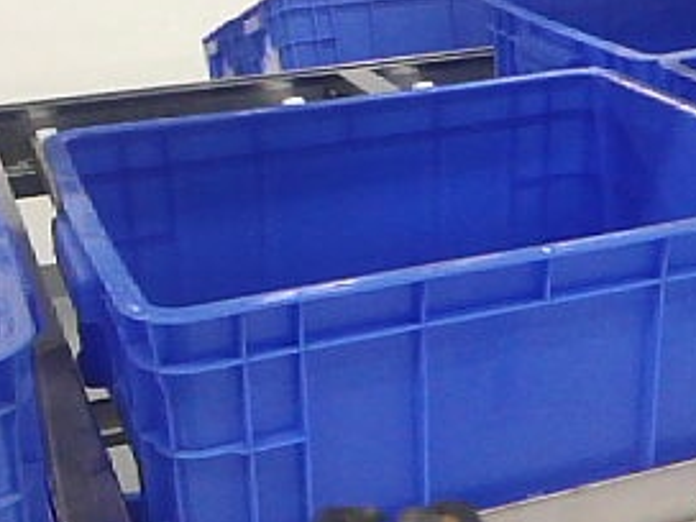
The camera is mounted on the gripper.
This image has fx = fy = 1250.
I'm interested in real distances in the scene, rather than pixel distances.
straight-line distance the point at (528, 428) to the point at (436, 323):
0.093 m
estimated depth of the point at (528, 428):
0.670 m
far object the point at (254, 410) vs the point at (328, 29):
The point at (328, 29)
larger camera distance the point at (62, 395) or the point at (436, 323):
The point at (62, 395)
